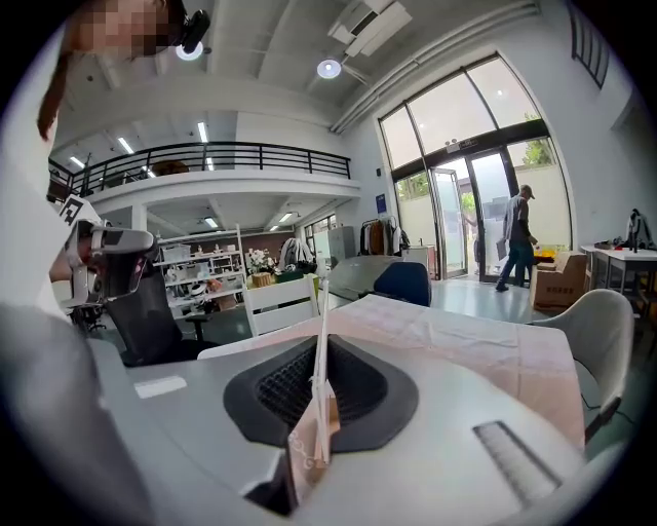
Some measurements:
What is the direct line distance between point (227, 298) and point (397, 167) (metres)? 5.24
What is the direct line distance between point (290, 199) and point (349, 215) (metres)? 1.92
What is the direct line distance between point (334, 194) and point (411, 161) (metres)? 2.08
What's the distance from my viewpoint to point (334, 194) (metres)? 3.90
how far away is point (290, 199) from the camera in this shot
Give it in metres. 4.04
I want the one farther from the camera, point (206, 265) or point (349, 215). point (349, 215)
